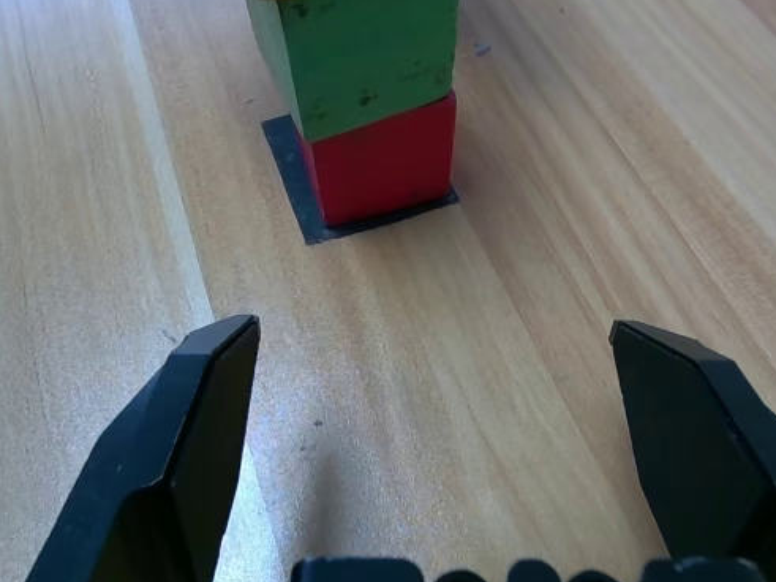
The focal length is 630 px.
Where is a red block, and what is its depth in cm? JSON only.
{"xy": [386, 166], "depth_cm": 17.7}
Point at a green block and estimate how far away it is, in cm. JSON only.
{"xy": [357, 49], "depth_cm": 14.0}
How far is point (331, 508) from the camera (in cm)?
15.3
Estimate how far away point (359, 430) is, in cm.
16.3
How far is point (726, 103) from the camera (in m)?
0.212
